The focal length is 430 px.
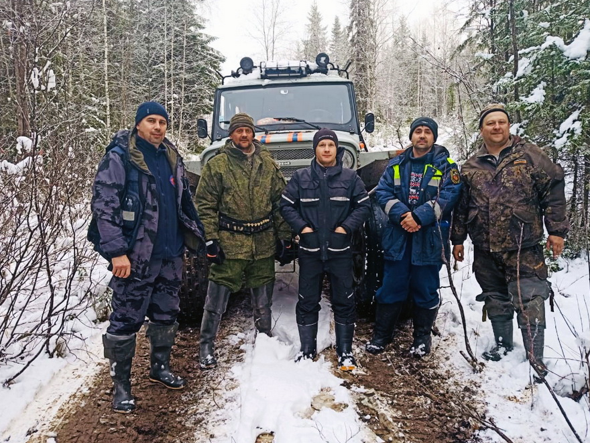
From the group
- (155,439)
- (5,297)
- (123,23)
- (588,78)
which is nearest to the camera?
(155,439)

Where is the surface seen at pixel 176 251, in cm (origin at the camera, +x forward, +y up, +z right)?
(310, -22, -86)

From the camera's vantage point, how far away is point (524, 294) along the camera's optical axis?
10.2ft

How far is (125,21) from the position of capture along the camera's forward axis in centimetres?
1867

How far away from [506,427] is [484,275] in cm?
120

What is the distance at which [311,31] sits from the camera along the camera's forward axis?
1407 inches

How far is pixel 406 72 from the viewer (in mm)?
37994

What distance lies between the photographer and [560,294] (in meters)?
4.65

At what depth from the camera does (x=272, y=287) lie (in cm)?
383

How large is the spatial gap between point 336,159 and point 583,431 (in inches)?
93.7

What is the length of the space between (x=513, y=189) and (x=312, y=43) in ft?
112

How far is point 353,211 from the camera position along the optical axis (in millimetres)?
3346

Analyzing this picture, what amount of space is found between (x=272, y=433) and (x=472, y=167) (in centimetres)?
241

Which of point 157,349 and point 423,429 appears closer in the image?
point 423,429

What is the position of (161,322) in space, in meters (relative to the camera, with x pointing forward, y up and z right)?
(3.17, -0.75, -0.99)

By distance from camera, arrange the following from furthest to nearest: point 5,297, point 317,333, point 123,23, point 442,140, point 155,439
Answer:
1. point 442,140
2. point 123,23
3. point 317,333
4. point 5,297
5. point 155,439

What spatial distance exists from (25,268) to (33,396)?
92 cm

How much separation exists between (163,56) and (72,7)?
14.2m

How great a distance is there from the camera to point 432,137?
3.35 metres

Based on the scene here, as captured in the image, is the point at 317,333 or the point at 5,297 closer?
the point at 5,297

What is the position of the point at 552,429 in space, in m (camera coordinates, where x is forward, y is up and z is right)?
(2.45, -1.21, 1.50)

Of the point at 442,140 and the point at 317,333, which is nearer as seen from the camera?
the point at 317,333

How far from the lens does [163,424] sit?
273 centimetres
